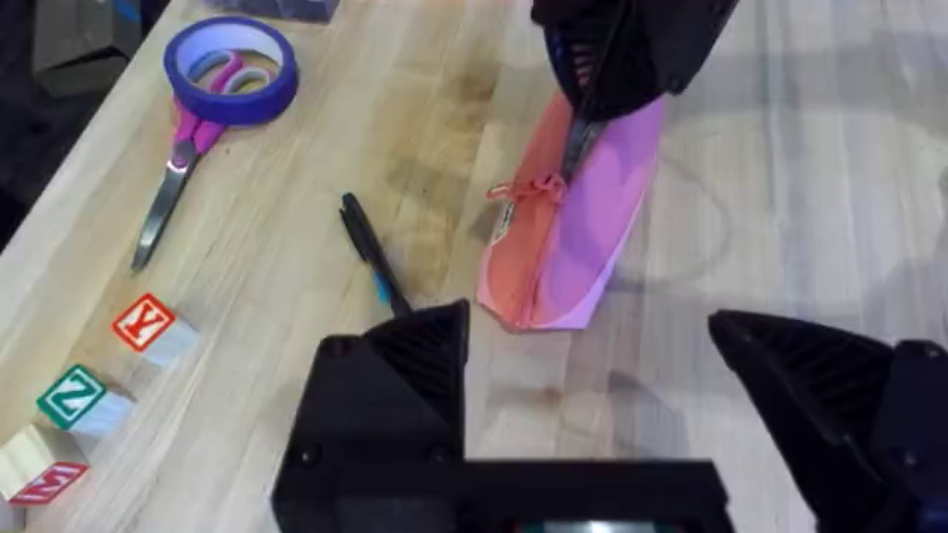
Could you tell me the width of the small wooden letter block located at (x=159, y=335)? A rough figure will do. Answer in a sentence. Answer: Side to side, the width of the small wooden letter block located at (x=159, y=335) is about 0.04 m.
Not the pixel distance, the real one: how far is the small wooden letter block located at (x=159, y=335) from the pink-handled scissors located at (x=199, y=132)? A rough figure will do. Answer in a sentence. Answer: The vector from the small wooden letter block located at (x=159, y=335) to the pink-handled scissors located at (x=199, y=132) has a length of 0.18 m.
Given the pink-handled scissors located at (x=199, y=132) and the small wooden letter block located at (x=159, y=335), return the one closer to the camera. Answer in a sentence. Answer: Between the pink-handled scissors located at (x=199, y=132) and the small wooden letter block located at (x=159, y=335), the one closer to the camera is the small wooden letter block.
